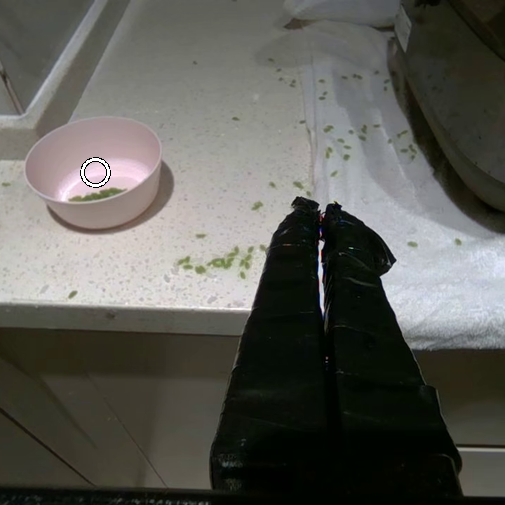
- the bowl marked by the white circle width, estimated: 4.6 inches.
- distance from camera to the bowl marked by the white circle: 17.8 inches.
